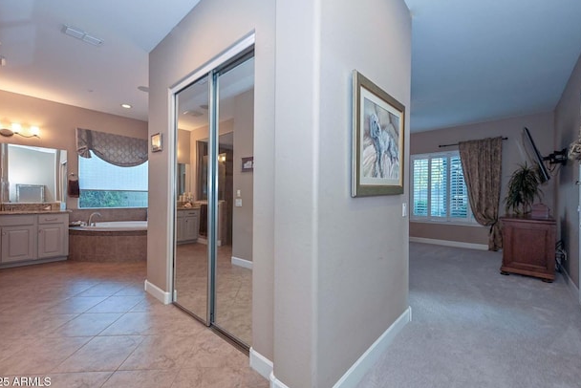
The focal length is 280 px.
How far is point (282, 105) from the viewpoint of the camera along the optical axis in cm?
151

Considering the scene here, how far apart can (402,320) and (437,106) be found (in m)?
3.98

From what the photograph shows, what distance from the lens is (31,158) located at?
4761mm

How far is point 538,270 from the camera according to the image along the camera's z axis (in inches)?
151

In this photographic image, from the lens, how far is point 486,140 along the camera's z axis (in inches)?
225

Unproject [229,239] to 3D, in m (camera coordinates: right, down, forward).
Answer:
(-0.53, 0.40, 2.43)

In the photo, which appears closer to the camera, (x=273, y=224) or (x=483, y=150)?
(x=273, y=224)

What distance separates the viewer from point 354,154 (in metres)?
1.60

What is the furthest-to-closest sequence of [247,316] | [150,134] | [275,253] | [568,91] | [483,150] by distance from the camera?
[483,150]
[568,91]
[150,134]
[247,316]
[275,253]

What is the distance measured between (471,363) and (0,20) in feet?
16.8

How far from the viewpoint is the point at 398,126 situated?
7.22 feet

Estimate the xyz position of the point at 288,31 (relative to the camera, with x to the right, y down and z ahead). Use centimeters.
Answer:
(-1, -87, 149)

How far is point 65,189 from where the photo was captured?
5080 millimetres

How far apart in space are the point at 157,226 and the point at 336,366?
2421 millimetres

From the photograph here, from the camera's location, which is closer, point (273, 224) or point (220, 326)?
point (273, 224)

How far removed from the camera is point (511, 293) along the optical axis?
3.29 meters

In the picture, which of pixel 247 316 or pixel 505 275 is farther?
pixel 505 275

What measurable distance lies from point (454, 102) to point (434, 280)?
118 inches

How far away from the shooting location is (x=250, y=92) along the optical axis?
7.05 feet

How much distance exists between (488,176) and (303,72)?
5.84 metres

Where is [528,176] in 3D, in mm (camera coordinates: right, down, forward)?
(3982, -294, 4704)

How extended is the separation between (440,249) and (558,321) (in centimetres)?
331

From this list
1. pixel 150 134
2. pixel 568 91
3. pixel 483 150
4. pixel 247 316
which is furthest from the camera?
pixel 483 150
